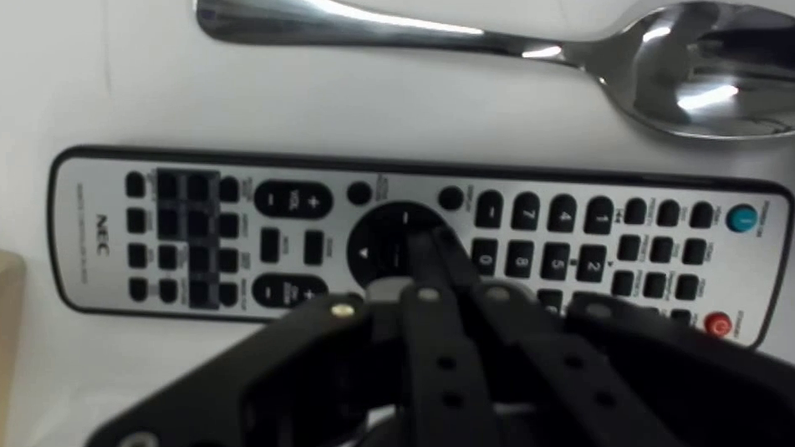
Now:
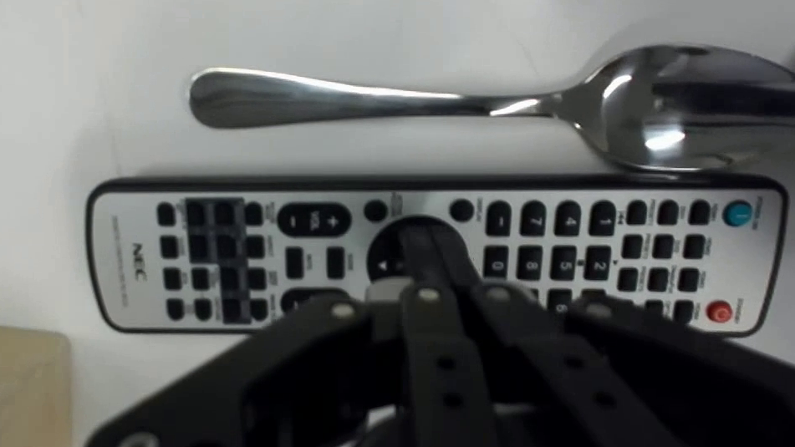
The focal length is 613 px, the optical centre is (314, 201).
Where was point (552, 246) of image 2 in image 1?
moved
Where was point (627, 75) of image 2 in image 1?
[665, 30]
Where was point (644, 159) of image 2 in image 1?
[677, 120]
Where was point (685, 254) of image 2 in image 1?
moved
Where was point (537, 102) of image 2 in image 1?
[563, 51]
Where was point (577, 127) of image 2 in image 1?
[602, 82]
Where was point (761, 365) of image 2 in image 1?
on the gripper
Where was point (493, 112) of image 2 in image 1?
[518, 54]
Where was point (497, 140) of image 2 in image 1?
[518, 90]
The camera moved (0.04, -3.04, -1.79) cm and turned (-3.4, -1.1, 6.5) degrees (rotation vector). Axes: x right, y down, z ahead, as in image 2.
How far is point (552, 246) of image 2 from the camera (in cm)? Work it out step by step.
Match in image 1: it moved, so can't triangulate
Estimated depth ≈ 18.9 cm
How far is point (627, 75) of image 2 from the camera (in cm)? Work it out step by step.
Match in image 1: (665, 30)
Lens distortion: small
Without the rotation = (665, 30) rotated by (3.4, 1.1, -6.5) degrees = (664, -53)
Parallax in y = -53 - 75 = -128 px
Pixels from centre = -53 - 201 = -254 px
Depth = (focal length · move down - pixels from centre · move ahead) / parallax = (613 · (-3.04) - (-254) · (-1.79)) / (-128) = (-1863.52 - 454.66) / (-128) = -2318.18 / (-128) = 18.1 cm
